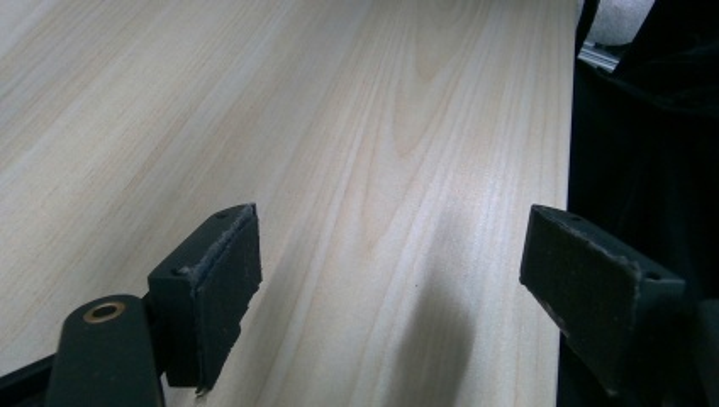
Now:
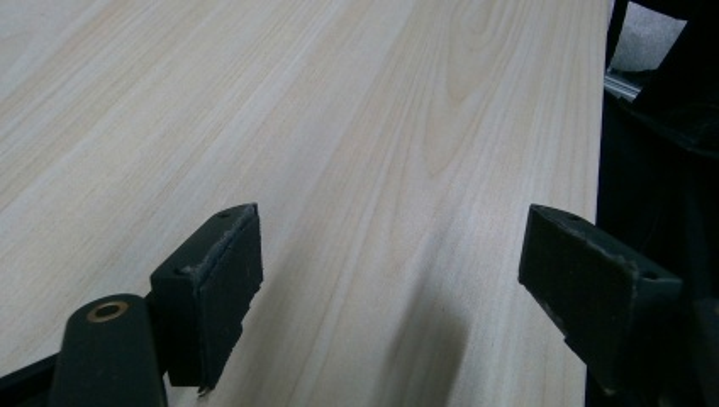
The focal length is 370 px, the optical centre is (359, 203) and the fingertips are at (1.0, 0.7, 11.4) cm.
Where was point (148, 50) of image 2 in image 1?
[108, 42]
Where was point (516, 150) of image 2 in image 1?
[487, 124]
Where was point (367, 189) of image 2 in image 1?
[337, 171]
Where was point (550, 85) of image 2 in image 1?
[520, 58]
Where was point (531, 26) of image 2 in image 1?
out of view
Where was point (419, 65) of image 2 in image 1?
[387, 44]
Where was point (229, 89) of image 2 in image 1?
[194, 77]
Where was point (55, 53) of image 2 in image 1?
[9, 49]
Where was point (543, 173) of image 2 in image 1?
[514, 147]
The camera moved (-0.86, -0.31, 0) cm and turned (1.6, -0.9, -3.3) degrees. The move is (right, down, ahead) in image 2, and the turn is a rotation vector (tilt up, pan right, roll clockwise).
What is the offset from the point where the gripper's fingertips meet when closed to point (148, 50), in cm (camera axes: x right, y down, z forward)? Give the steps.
Match in image 1: (108, 42)
Lens distortion: small
Without the rotation = (108, 42) rotated by (-1.6, 0.9, 3.3) degrees = (128, 42)
Shift in x = 128 - 148 = -20 px
Pixels from centre = 128 - 359 = -231 px
Depth = (focal length × move right - pixels from centre × move ahead) / shift = (370 × (-0.86) - (-231) × 0) / (-20) = (-318.2 - 0) / (-20) = -318.2 / (-20) = 15.9 cm
Right of the camera ≈ -9.2 cm
Down from the camera ≈ -6.7 cm
From the fingertips = (right, down, depth) - fingertips = (-9.2, -6.7, 15.9) - (1.0, 0.7, 11.4) = (-10.2, -7.4, 4.5) cm
Between the fingers? no
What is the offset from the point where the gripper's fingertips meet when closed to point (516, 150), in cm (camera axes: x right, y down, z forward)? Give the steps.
Match in image 1: (487, 124)
Lens distortion: small
Without the rotation = (487, 124) rotated by (-1.6, 0.9, 3.3) degrees = (497, 142)
Shift in x = 497 - 516 = -19 px
Pixels from centre = 497 - 359 = 138 px
Depth = (focal length × move right - pixels from centre × move ahead) / shift = (370 × (-0.86) - 138 × 0) / (-19) = (-318.2 - 0) / (-19) = -318.2 / (-19) = 16.7 cm
Right of the camera = (x - centre x) × depth / focal length = (516 - 359) × 16.7 / 370 = 7.1 cm
Down from the camera = (y - centre y) × depth / focal length = (150 - 203) × 16.7 / 370 = -2.4 cm
From the fingertips = (right, down, depth) - fingertips = (7.1, -2.4, 16.7) - (1.0, 0.7, 11.4) = (6.1, -3.1, 5.3) cm
Between the fingers? no
